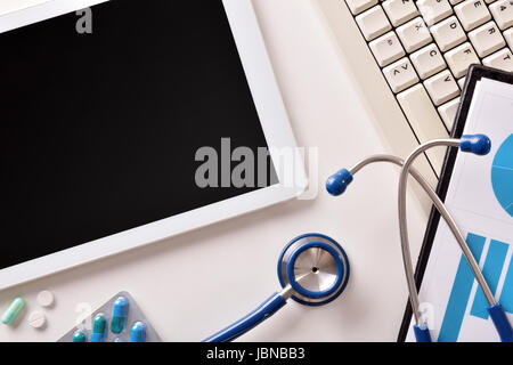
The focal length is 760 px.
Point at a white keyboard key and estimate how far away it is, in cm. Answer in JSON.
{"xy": [423, 120], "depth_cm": 46.1}
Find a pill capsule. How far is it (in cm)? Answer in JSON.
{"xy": [119, 315], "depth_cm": 49.6}
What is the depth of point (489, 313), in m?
0.454
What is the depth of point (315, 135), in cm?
49.7
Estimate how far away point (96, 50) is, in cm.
48.7
